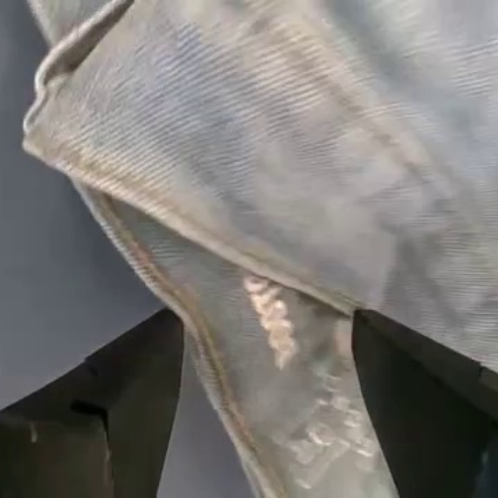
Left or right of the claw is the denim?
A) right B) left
A) right
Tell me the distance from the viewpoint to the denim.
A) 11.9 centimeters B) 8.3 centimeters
A) 11.9 centimeters
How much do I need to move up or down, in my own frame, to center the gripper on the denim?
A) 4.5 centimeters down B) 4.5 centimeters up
B) 4.5 centimeters up
